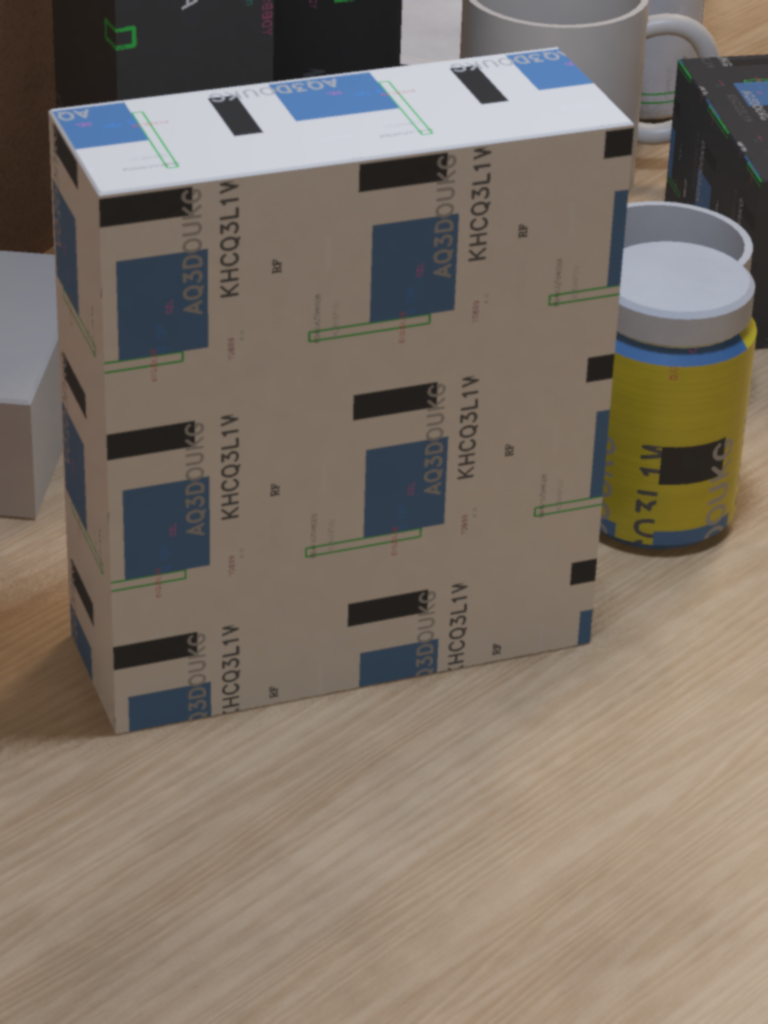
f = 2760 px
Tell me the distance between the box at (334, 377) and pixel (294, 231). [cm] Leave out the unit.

5.6

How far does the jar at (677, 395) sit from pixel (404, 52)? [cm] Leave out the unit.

46.2

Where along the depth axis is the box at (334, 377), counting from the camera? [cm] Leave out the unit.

88.5

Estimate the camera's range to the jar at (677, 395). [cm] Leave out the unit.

99.2

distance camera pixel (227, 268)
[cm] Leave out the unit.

84.9

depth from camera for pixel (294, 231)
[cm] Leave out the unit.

85.1

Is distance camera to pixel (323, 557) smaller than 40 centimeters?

no

